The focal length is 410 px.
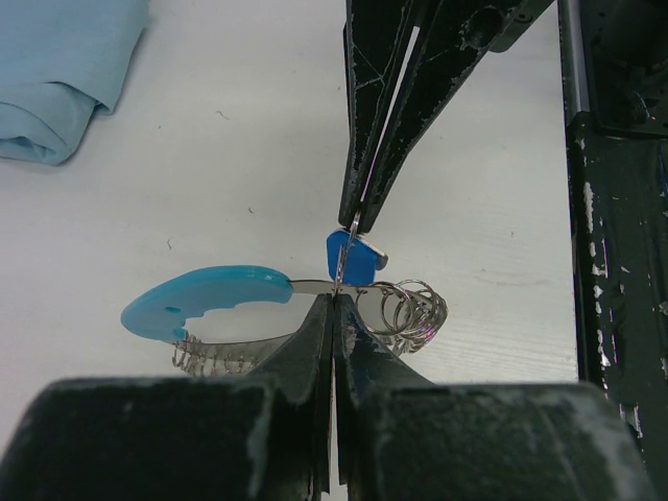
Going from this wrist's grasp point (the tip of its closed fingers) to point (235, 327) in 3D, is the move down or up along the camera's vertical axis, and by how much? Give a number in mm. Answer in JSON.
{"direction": "down", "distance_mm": 35}

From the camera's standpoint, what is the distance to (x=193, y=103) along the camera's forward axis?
38.1cm

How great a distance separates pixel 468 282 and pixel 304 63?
0.870 feet

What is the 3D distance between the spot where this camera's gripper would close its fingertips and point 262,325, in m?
0.15

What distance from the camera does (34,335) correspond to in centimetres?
28.9

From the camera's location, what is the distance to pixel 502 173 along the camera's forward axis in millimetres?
335

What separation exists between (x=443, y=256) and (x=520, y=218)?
7.1cm

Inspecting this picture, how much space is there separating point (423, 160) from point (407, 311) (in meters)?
0.21

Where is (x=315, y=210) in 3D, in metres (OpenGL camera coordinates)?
(-0.020, 0.031, -0.325)

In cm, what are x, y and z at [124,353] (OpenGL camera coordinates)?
(-15.0, -7.2, -28.1)

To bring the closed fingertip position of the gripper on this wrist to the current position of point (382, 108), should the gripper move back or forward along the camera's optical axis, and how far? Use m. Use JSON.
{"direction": "back", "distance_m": 0.036}

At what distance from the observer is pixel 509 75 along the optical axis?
0.38m

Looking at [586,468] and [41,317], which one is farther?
[41,317]

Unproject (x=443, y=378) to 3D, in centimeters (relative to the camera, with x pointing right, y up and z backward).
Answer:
(6.7, -8.4, -26.6)

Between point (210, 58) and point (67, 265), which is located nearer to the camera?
point (67, 265)

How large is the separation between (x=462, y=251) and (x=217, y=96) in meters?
0.27

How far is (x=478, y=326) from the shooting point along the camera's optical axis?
28.0 cm

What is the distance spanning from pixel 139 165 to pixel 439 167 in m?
0.26

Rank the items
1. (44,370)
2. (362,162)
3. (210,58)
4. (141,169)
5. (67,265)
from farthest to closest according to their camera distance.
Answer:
(210,58) > (141,169) > (67,265) > (44,370) > (362,162)

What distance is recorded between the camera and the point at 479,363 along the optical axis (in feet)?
0.88

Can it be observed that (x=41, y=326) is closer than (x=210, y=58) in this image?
Yes

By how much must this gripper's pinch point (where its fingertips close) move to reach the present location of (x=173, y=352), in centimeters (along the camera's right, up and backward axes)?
(-11.2, -5.1, -12.9)

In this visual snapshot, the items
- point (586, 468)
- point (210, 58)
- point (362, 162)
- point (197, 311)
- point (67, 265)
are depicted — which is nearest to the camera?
point (586, 468)

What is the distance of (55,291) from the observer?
30.3 cm

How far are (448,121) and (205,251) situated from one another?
0.772ft

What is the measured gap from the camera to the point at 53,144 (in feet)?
1.10

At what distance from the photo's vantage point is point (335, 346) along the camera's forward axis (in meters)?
0.10
